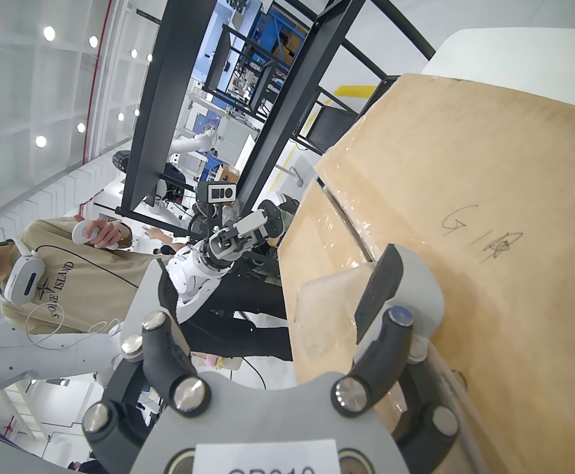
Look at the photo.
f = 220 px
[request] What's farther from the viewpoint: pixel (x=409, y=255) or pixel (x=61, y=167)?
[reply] pixel (x=61, y=167)
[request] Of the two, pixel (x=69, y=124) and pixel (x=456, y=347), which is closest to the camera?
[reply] pixel (x=456, y=347)
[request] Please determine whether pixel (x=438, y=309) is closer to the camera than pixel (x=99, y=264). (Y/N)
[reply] Y
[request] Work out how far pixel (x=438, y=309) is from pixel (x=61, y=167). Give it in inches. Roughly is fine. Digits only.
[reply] 234
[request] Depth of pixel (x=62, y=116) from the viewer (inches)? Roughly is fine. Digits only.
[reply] 143
